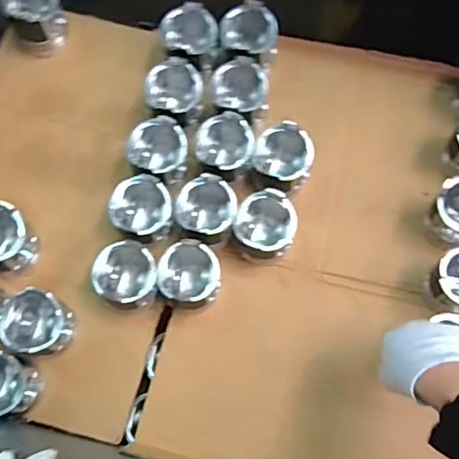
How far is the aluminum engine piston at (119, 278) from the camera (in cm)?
73.9
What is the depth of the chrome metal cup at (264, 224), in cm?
74.8
